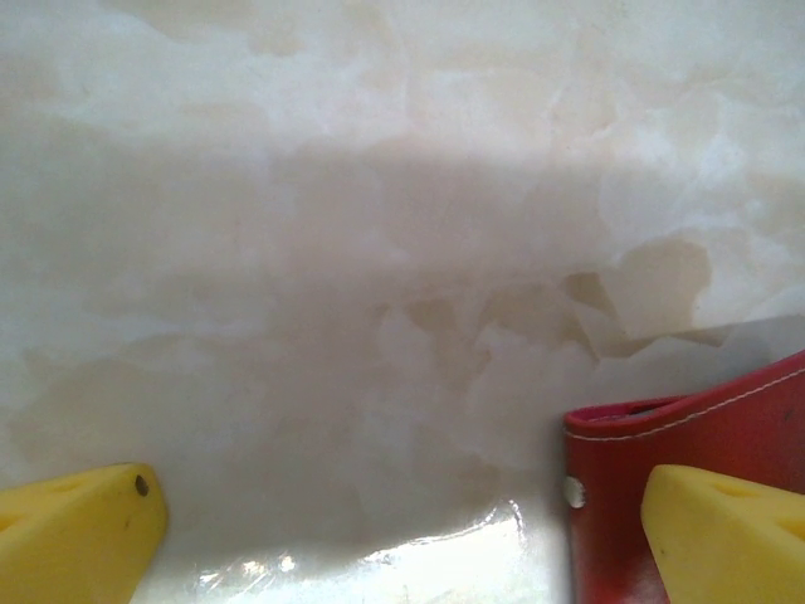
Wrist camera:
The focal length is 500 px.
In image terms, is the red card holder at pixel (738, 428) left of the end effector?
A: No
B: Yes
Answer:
A
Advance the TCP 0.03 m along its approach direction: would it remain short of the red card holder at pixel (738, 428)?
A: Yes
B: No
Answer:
B
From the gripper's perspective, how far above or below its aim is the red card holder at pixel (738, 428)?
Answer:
0.004 m up
